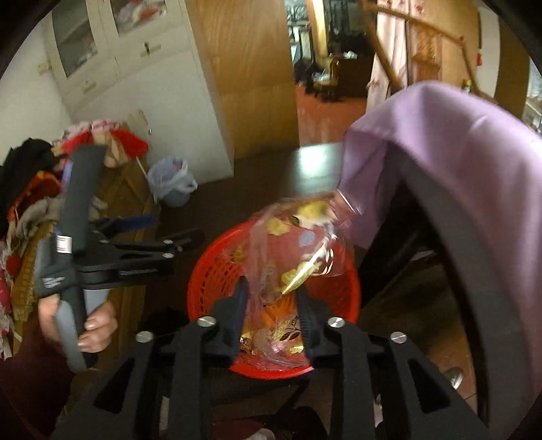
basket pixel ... (209,271)
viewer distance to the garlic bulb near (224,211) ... No garlic bulb in view.
